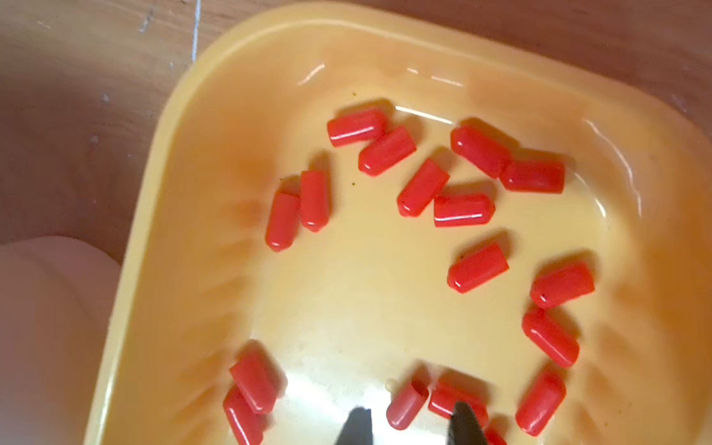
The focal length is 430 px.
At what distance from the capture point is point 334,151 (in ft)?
0.61

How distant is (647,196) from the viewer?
13.1cm

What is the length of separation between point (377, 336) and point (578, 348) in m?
0.08

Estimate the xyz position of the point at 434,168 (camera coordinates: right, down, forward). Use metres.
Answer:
(0.032, -0.021, 0.169)

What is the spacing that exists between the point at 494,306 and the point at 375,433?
75 millimetres

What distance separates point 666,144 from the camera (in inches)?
4.03

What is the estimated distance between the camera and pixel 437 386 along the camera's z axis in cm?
18.6

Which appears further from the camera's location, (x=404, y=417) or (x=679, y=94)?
(x=404, y=417)

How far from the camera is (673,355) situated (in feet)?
0.41

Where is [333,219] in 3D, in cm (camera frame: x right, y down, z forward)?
(-0.8, -0.2, 18.9)

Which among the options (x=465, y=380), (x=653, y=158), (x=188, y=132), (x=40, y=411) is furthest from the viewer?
(x=465, y=380)

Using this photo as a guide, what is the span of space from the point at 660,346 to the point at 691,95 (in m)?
0.09

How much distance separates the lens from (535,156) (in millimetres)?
161

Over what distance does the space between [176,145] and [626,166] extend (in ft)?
0.46

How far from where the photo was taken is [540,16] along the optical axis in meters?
0.16

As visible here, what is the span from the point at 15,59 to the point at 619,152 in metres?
0.27

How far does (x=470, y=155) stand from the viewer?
0.539 ft

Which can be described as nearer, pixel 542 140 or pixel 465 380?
pixel 542 140

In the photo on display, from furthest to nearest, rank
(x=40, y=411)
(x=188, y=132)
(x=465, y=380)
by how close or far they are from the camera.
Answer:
(x=465, y=380) → (x=40, y=411) → (x=188, y=132)

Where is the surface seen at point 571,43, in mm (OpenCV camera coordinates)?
(85, -66, 155)

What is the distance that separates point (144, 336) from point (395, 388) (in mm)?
99

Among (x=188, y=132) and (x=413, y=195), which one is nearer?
(x=188, y=132)

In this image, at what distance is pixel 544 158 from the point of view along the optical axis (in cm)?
16.0
